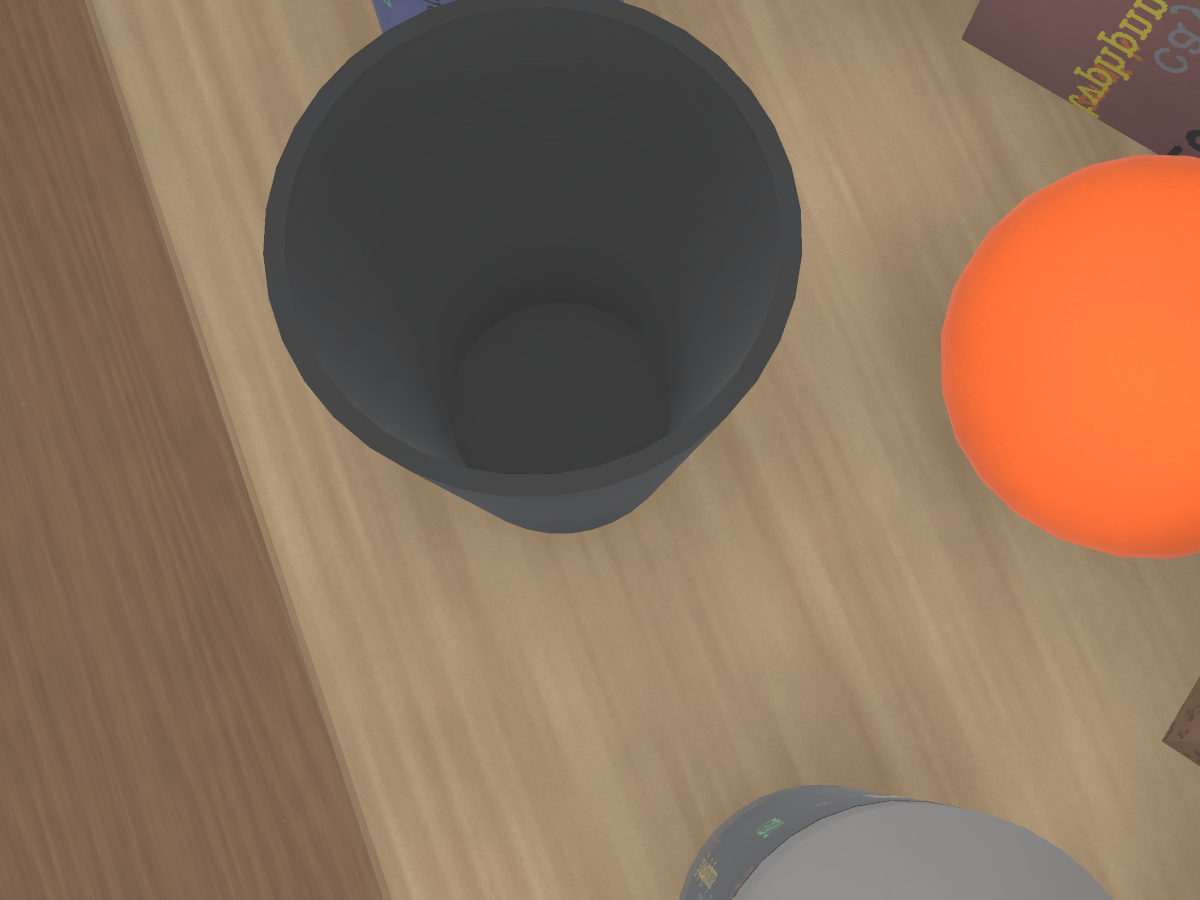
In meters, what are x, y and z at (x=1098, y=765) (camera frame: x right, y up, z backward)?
(0.102, -0.065, -0.277)

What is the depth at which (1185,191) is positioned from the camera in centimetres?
23.5

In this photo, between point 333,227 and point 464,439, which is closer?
point 333,227

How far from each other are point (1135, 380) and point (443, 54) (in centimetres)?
12.5

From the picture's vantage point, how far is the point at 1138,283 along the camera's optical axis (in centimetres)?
22.8

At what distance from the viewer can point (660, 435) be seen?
0.948 feet

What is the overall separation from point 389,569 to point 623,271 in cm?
8.0

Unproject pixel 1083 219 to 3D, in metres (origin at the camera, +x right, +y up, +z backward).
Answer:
(0.085, 0.040, -0.237)

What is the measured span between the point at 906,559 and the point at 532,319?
95 mm

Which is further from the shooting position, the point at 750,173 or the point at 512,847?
the point at 512,847

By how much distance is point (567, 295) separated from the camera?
0.292 metres

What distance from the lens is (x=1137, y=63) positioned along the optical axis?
0.283m

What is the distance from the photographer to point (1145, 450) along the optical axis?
0.750 ft

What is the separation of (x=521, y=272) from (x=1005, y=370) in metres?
0.099

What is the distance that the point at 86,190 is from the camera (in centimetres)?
121.1

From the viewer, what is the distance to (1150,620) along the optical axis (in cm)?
28.4

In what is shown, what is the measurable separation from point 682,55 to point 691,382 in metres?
0.080

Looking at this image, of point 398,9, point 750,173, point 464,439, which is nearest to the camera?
point 750,173

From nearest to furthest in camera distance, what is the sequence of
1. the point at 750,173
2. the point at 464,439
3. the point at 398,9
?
the point at 750,173, the point at 398,9, the point at 464,439

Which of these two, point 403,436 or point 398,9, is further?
point 398,9

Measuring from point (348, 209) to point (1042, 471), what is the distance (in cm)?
12.8

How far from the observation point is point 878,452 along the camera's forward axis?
29.2 centimetres

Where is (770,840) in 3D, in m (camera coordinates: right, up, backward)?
(0.026, -0.059, -0.204)
